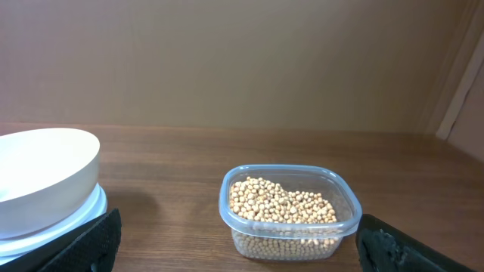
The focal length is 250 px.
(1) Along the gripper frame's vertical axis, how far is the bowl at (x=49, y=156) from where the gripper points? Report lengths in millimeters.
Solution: It's 103 millimeters down.
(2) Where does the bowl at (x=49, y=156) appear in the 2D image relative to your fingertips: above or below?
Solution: In the 2D image, the bowl at (x=49, y=156) is above the fingertips.
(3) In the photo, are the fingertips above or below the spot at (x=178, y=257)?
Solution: In the photo, the fingertips are above the spot at (x=178, y=257).
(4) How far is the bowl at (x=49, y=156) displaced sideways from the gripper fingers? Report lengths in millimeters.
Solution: Close to 280 millimeters left.
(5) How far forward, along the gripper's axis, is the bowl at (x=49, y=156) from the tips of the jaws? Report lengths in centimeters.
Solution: 23.7 centimeters along the approach axis.
